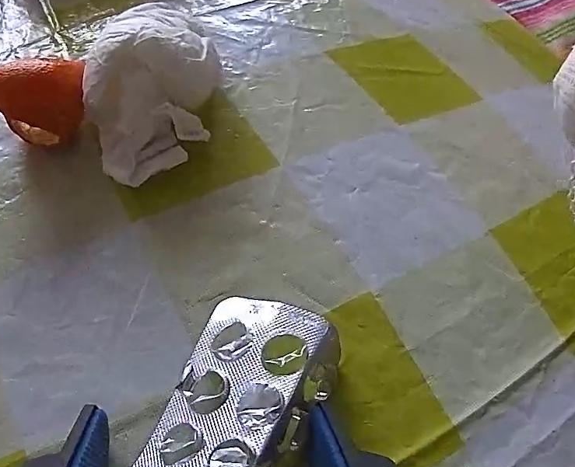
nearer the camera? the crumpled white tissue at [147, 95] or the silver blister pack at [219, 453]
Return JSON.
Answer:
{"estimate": "silver blister pack"}
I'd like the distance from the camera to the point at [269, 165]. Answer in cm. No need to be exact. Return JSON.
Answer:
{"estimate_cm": 17}
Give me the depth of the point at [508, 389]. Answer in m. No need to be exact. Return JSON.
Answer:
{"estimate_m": 0.14}
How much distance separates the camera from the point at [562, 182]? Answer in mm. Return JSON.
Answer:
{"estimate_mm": 191}
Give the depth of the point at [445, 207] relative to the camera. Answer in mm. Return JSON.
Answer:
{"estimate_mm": 172}
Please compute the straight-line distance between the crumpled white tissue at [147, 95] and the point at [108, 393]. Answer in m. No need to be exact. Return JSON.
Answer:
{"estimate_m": 0.10}
